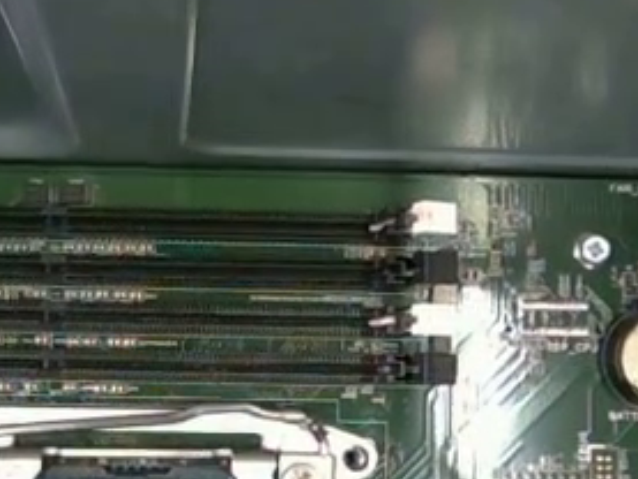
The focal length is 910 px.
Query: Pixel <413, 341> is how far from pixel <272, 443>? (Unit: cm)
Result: Looks like 3.6 cm.
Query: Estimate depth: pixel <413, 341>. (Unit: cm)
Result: 19.4 cm.
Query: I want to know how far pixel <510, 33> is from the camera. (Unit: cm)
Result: The camera is 13.9 cm from pixel <510, 33>.
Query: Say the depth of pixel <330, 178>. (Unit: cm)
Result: Approximately 20.4 cm.
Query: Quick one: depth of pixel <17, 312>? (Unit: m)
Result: About 0.188 m from the camera.
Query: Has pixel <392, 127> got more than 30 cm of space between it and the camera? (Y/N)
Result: N
